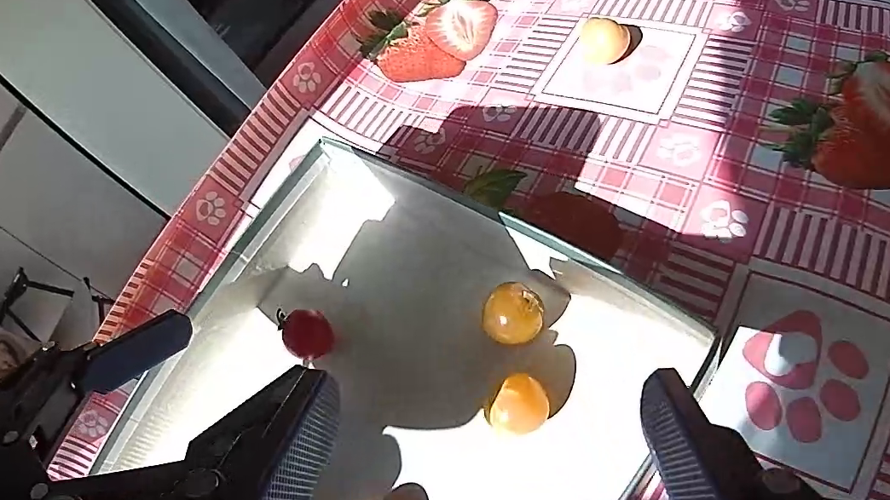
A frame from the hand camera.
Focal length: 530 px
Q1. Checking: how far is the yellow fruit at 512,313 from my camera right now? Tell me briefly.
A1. 7.0 in.

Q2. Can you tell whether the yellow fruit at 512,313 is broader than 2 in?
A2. no

